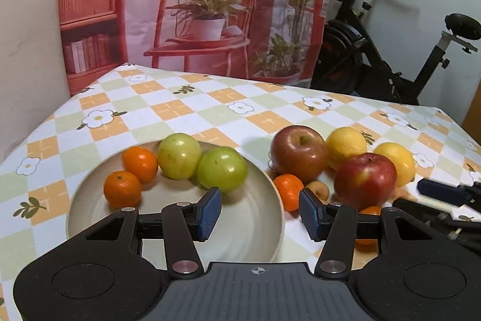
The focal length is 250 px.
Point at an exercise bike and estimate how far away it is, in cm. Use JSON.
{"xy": [341, 71], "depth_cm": 138.2}
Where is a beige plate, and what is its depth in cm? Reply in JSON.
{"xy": [249, 227], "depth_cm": 21.7}
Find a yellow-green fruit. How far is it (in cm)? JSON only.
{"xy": [398, 154], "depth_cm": 26.8}
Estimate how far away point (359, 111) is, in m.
0.474
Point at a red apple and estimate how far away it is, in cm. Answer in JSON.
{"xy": [298, 153], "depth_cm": 25.2}
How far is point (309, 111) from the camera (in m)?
0.442
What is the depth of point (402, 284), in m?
0.046
